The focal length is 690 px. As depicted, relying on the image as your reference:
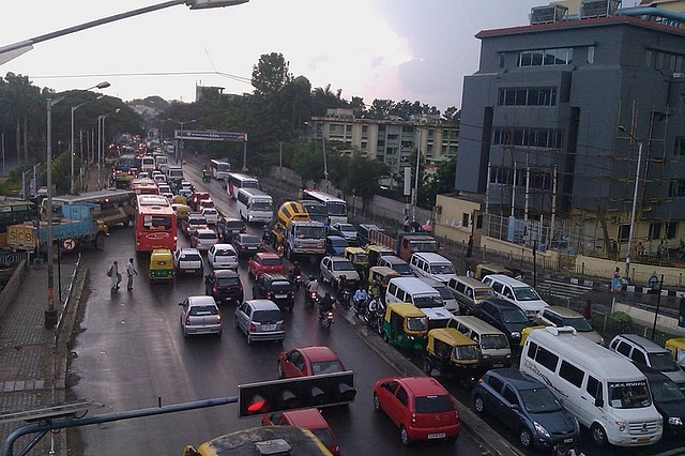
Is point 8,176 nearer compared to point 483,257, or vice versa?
point 483,257

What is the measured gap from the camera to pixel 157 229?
114ft

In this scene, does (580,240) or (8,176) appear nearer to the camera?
(580,240)

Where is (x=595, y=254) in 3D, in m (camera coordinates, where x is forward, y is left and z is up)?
(39.66, -14.52, -1.50)

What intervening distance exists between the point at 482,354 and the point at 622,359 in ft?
13.0

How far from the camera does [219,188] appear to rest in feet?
244

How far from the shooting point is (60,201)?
127 ft

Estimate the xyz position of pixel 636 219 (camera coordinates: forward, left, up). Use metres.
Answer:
(41.47, -17.62, 0.48)

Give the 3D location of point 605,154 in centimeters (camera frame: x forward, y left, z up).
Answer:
(4019, -1527, 426)

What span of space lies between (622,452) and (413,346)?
24.1ft

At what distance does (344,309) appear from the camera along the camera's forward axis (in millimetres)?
26938

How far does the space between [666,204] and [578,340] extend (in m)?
30.2

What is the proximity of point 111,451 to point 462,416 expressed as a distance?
7.92 meters

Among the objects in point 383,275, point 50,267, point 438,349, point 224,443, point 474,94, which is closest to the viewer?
point 224,443

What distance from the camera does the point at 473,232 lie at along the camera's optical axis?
44.8 metres

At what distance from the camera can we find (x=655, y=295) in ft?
103

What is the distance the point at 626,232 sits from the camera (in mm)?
42250

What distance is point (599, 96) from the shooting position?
40312 millimetres

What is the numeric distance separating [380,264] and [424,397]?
647 inches

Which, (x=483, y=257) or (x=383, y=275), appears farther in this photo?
(x=483, y=257)

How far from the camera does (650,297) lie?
31.2 meters

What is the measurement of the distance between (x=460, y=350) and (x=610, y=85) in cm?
2691

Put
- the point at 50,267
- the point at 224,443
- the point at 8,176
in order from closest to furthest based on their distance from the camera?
the point at 224,443 → the point at 50,267 → the point at 8,176
